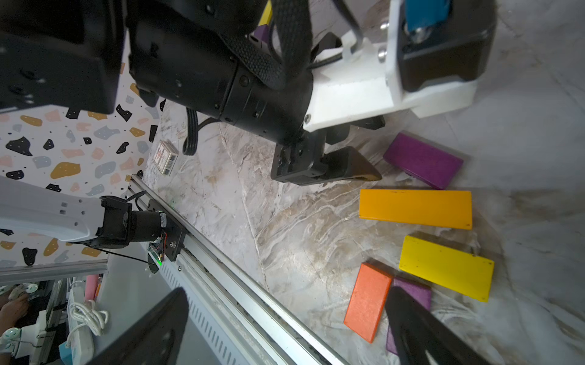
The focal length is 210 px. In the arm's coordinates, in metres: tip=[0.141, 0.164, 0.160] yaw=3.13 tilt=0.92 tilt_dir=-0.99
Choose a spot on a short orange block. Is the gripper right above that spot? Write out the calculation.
Short orange block: pixel (372, 283)
Spot straight below the gripper: (373, 267)
Error right in the image ~ -0.002 m
Error up in the image ~ -0.013 m
Image right, in the arm's axes = (cos(yaw), sin(yaw)) = (cos(3.13), sin(3.13)) = (-1.000, 0.012)
Image up, in the arm's axes = (-sin(yaw), cos(yaw)) = (-0.012, -1.000)
Move = error right * image right + error up * image up = -0.002 * (-1.000, 0.012) + (-0.013) * (-0.012, -1.000) = (0.002, 0.013) m
New position = tip + move = (0.141, 0.164) + (0.002, 0.013) = (0.143, 0.177) m
Distance to move = sqrt(0.002**2 + 0.013**2) = 0.013 m
Lined up (within 0.02 m)? 0.013 < 0.02, so yes
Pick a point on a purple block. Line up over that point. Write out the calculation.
Purple block: pixel (423, 161)
Spot straight below the gripper: (373, 267)
Error right in the image ~ 0.055 m
Error up in the image ~ 0.092 m
Image right, in the arm's axes = (cos(yaw), sin(yaw)) = (cos(3.13), sin(3.13)) = (-1.000, 0.012)
Image up, in the arm's axes = (-sin(yaw), cos(yaw)) = (-0.012, -1.000)
Move = error right * image right + error up * image up = 0.055 * (-1.000, 0.012) + 0.092 * (-0.012, -1.000) = (-0.056, -0.091) m
New position = tip + move = (0.141, 0.164) + (-0.056, -0.091) = (0.085, 0.073) m
Distance to move = sqrt((-0.056)**2 + (-0.091)**2) = 0.107 m
Lined up already (within 0.02 m)? 0.107 >= 0.02, so no
